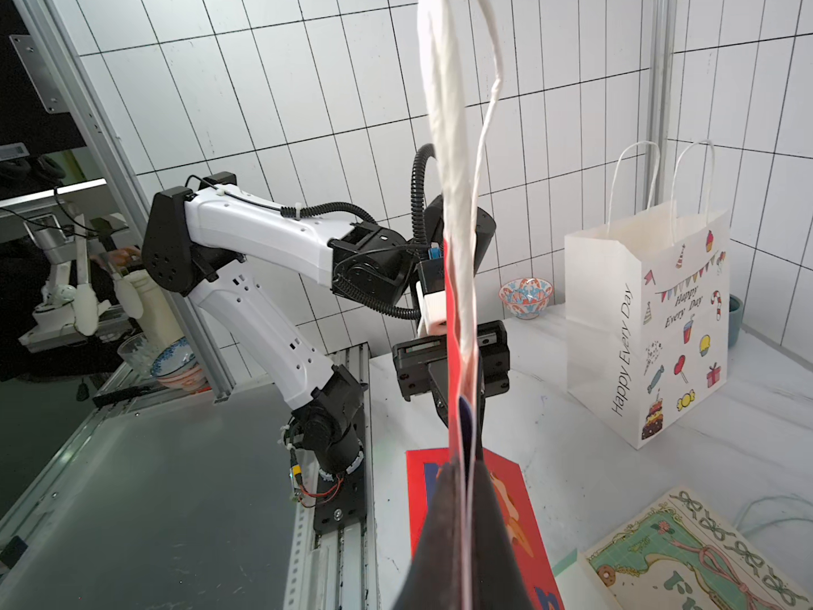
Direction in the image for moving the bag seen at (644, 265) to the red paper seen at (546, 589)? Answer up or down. Down
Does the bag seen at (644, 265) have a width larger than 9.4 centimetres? Yep
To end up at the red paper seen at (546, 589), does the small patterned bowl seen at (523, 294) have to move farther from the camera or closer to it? Closer
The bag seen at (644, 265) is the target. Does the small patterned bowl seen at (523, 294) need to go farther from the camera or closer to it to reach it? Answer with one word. Closer
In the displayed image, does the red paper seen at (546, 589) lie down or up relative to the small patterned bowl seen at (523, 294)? Down
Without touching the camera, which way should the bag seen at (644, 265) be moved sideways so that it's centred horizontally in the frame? Left
